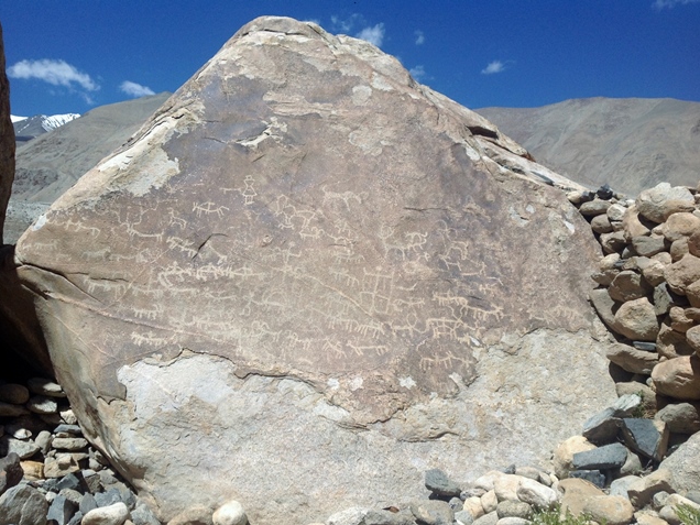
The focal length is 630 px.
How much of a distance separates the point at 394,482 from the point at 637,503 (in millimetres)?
1159

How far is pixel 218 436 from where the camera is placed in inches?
130

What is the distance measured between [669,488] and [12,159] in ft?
14.7

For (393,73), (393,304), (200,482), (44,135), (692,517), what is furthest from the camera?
(44,135)

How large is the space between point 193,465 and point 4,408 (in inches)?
52.4

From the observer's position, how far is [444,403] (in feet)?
11.8

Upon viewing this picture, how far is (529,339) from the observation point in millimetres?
3906

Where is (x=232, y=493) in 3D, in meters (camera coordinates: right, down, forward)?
(-0.60, 1.18, 3.20)

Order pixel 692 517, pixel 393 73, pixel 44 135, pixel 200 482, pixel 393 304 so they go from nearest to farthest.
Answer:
1. pixel 692 517
2. pixel 200 482
3. pixel 393 304
4. pixel 393 73
5. pixel 44 135

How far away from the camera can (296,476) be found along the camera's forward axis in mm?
3240

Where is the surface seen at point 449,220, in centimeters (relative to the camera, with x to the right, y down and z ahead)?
(67, -28, 421)

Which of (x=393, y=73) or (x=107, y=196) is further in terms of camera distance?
(x=393, y=73)

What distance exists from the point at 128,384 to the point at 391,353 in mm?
1467

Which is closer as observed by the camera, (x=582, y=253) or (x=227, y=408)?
(x=227, y=408)

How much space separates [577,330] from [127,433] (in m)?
2.76

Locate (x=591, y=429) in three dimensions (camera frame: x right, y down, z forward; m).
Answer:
(1.33, 0.92, 3.46)

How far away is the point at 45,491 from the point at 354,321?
192cm

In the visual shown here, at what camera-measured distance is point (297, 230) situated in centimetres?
394

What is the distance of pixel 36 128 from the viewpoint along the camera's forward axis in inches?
2450

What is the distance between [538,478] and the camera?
332 centimetres

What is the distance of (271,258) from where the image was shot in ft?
12.6

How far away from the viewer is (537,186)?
178 inches
